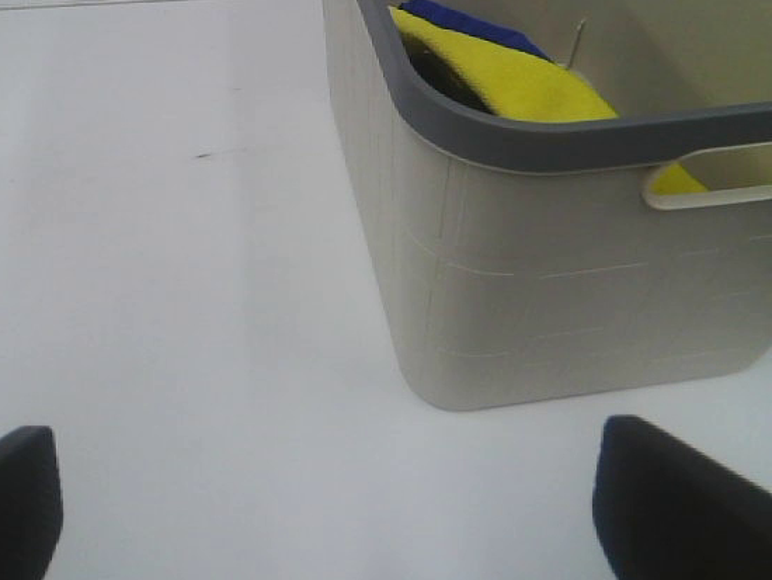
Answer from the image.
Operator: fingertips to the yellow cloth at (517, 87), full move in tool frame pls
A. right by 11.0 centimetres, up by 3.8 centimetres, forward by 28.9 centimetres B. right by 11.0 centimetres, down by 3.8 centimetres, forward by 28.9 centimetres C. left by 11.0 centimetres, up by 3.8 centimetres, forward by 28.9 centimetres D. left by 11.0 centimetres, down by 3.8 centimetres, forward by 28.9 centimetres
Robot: A
